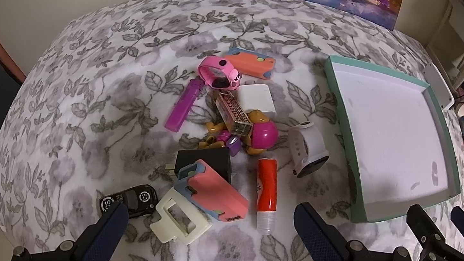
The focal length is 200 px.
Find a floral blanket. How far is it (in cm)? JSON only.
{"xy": [115, 107], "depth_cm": 27.0}
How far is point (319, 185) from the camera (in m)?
0.193
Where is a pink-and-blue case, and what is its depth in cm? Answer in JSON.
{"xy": [215, 191], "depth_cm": 15.8}
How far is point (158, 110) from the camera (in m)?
0.256
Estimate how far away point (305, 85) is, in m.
0.245
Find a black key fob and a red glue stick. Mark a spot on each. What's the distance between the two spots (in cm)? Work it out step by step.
Black key fob: at (129, 199), depth: about 19.4 cm
Red glue stick: at (267, 193), depth: about 17.7 cm
Gap across the image: about 14.1 cm
Depth gap = 19.4 - 17.7 = 1.7 cm
Straight-line distance = sqrt(gap across the image^2 + depth gap^2) = sqrt(14.1^2 + 1.7^2) = 14.2 cm
